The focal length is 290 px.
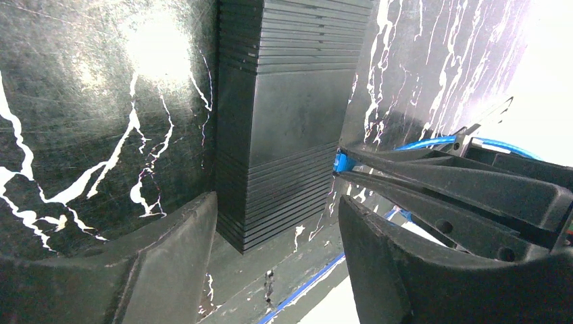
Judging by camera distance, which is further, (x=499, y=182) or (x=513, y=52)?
(x=513, y=52)

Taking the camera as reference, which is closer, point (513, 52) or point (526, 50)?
point (513, 52)

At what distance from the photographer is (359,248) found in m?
0.110

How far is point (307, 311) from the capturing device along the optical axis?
1.071ft

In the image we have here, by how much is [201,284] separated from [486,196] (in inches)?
6.13

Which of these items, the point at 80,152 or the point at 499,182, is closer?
the point at 80,152

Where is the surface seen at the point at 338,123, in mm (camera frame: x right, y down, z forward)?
(30, -22, 155)

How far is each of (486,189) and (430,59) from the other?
0.510 feet

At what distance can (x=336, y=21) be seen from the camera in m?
0.123

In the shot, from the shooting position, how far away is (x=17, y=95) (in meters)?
0.083

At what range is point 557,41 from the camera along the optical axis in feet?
1.764

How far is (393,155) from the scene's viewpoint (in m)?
0.220

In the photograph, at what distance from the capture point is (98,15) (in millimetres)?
88

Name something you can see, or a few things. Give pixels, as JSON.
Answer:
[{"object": "plug", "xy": [340, 163]}]

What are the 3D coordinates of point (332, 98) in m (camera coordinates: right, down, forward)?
(0.025, -0.032, 0.142)

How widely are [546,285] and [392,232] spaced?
5.7cm

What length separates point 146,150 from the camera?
117mm

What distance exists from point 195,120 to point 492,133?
0.742 metres
